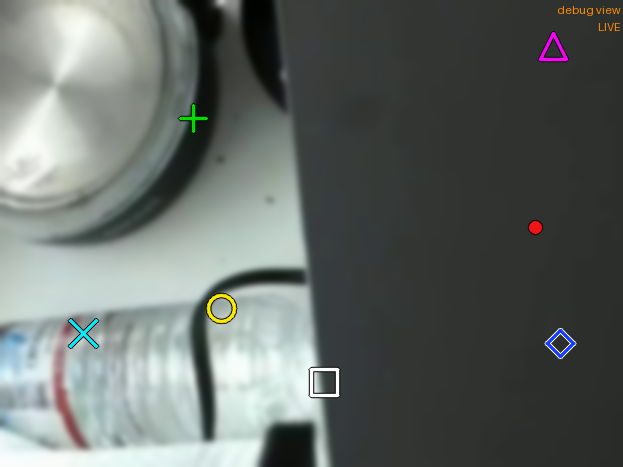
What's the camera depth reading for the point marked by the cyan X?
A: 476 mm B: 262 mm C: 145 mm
A: 476 mm

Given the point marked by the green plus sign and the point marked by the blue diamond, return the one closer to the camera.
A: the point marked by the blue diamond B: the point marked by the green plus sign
A: the point marked by the blue diamond

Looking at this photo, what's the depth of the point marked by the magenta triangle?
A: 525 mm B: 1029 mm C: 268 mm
C: 268 mm

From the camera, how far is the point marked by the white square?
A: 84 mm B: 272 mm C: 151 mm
B: 272 mm

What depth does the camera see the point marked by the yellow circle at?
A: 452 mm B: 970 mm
A: 452 mm

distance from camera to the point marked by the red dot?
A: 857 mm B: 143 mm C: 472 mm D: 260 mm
D: 260 mm

